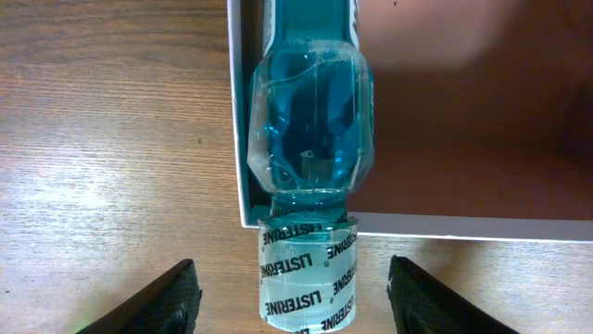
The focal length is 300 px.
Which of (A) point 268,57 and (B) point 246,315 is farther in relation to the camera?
(B) point 246,315

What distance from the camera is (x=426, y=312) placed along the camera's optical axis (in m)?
0.07

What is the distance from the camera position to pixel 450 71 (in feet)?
0.58

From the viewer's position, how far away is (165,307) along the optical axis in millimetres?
72

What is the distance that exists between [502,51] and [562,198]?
0.09m

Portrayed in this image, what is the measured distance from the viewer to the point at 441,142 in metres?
0.20

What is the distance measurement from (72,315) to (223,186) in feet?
0.71

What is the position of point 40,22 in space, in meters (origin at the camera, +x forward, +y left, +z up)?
(0.169, 0.146, 0.082)

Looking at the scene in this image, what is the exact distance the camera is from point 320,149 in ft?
0.27

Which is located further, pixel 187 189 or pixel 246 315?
pixel 246 315

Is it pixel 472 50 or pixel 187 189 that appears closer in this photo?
pixel 472 50

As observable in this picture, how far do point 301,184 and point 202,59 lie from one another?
0.13 m

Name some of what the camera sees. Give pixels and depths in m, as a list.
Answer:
- teal Listerine mouthwash bottle (310, 130): 0.081 m

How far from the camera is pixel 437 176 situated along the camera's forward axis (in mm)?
160

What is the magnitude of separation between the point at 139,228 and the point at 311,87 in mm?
213

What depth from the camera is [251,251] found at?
0.802 feet

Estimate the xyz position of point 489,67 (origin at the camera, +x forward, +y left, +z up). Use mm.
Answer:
(176, -114, 59)

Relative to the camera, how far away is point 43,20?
16.9 cm
